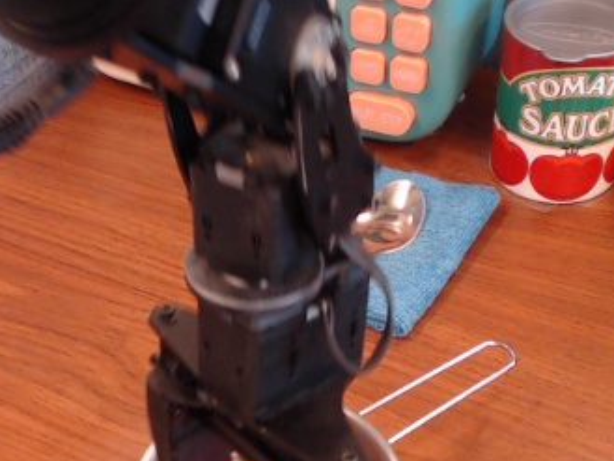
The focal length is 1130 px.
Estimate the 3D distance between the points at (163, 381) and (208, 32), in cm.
15.4
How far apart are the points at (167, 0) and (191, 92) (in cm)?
5.6
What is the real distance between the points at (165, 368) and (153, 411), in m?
0.016
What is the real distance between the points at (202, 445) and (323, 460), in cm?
8.0
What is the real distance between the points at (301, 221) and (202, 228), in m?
0.027
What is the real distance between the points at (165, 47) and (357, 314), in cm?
13.1
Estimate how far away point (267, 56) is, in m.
0.253
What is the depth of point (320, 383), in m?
0.351
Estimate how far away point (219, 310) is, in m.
0.311
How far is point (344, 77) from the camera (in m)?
0.281
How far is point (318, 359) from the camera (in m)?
0.344
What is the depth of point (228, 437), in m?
0.367
